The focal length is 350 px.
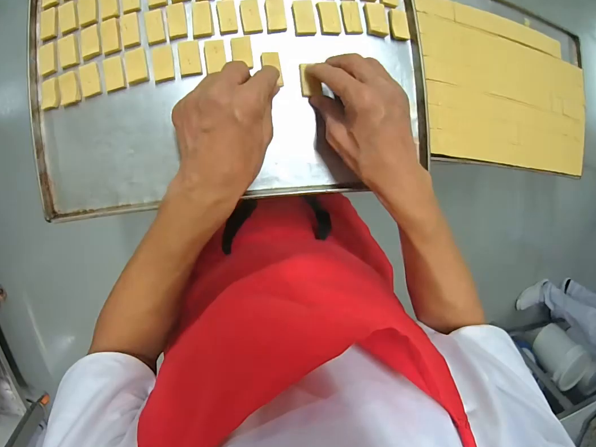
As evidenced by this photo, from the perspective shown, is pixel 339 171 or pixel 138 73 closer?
pixel 138 73

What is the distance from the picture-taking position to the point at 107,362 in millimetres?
252

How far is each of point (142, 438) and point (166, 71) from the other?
0.332m

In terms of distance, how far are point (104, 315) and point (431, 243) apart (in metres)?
0.342

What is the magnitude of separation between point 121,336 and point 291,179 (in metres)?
0.244

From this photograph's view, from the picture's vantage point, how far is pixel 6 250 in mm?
1197

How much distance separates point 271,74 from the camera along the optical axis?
299mm

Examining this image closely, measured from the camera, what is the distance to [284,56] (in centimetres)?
34.0

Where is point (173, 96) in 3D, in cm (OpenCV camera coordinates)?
(-12.4, -13.5, 32.8)

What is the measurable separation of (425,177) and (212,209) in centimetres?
19.8

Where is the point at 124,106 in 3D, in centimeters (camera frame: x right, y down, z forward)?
(-17.8, -13.0, 32.3)

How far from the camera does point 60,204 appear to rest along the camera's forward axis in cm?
34.1

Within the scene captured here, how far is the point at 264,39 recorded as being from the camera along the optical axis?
33.0 cm

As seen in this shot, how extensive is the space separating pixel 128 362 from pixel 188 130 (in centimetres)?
21.0

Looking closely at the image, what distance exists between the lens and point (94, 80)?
304mm

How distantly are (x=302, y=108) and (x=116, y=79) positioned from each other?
0.199 m

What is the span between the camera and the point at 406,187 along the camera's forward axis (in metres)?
0.305

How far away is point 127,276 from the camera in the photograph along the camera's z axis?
1.017 feet

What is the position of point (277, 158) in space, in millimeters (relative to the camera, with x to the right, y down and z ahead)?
(-21, -70, 370)
